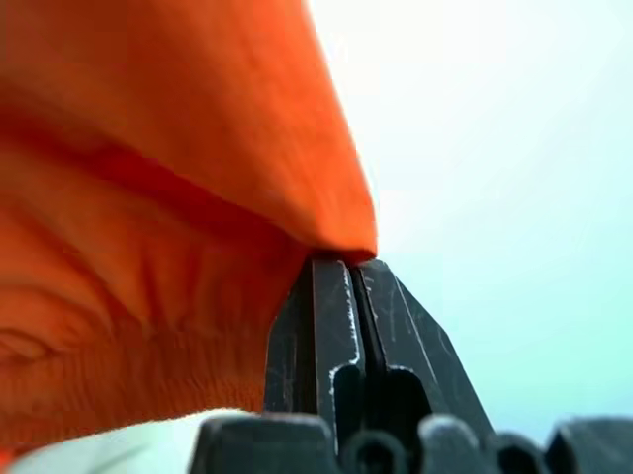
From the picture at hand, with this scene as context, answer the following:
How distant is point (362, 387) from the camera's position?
62 mm

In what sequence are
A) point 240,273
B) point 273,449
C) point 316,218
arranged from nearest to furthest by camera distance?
point 273,449
point 316,218
point 240,273

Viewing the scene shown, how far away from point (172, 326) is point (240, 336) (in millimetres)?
21

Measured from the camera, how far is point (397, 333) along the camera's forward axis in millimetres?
65

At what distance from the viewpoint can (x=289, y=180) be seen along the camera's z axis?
6.9cm

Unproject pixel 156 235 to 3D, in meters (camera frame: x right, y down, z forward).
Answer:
(-0.039, 0.000, 0.100)

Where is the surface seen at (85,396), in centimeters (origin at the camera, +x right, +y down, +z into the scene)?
(-6.8, 4.9, 11.6)

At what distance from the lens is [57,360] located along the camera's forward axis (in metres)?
0.117

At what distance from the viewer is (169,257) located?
101mm

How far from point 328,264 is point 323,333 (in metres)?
0.014

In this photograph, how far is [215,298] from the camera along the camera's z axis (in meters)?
0.103

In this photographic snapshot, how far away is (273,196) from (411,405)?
0.041 m

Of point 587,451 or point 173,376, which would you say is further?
point 173,376

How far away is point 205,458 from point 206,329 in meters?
0.063

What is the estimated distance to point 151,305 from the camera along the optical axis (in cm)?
10.7

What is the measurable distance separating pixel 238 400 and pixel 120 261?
0.164 ft

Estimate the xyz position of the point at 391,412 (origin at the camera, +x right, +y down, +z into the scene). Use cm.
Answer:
(1.3, 2.9, 6.3)

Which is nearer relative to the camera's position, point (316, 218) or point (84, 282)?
point (316, 218)

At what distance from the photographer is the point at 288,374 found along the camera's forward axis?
6.0 cm

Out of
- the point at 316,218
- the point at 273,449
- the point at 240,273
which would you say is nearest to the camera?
the point at 273,449

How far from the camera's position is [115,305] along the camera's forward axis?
10.9cm

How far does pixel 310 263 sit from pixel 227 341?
0.152ft

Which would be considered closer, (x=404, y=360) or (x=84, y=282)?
(x=404, y=360)
